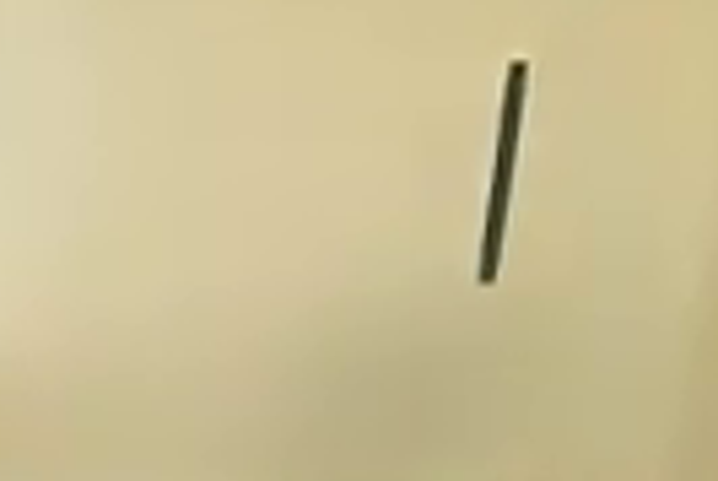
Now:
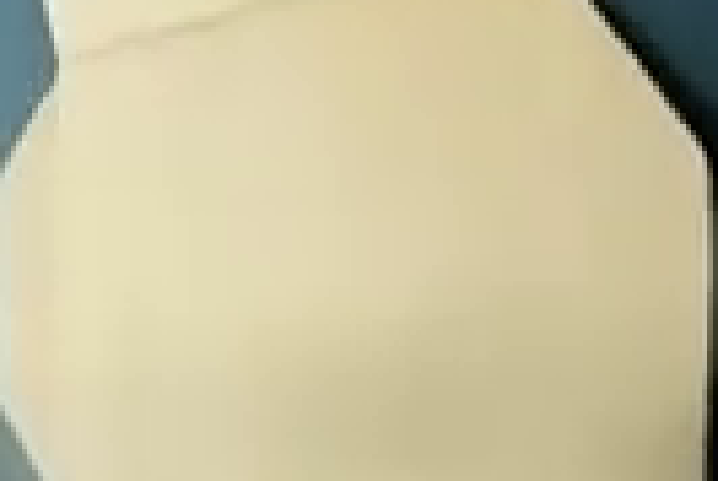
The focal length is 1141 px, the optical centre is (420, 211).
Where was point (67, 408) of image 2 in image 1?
out of view
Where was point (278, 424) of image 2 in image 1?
out of view
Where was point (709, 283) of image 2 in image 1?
out of view
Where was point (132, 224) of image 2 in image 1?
out of view
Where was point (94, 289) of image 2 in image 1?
out of view
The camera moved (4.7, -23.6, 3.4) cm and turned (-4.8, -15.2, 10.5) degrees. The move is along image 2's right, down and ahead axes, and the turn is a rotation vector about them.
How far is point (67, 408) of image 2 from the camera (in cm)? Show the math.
Match in image 1: out of view, so can't triangulate
Depth by eye ~ 32.2 cm
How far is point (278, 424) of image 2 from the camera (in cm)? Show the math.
Match in image 1: out of view, so can't triangulate
Depth by eye ~ 23.8 cm
